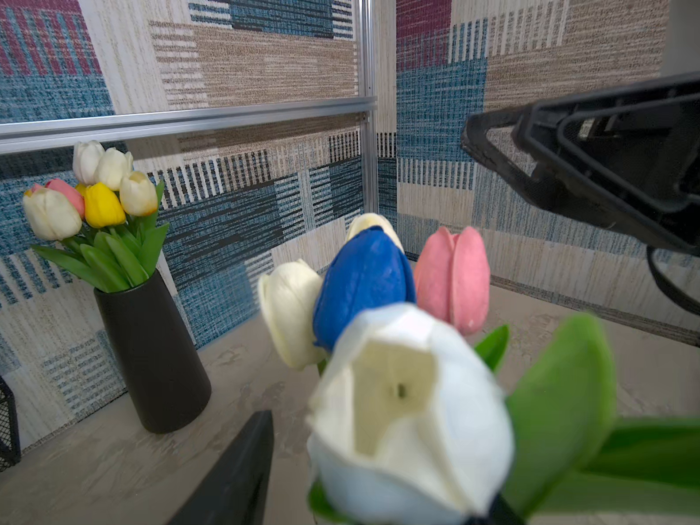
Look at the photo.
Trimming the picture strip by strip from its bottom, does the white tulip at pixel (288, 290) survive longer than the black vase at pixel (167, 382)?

Yes.

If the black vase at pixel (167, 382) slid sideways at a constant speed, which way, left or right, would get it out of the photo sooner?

Left.

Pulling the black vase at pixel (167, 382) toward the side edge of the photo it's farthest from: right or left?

Right.

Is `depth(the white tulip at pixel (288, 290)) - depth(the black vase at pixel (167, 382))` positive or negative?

Negative.

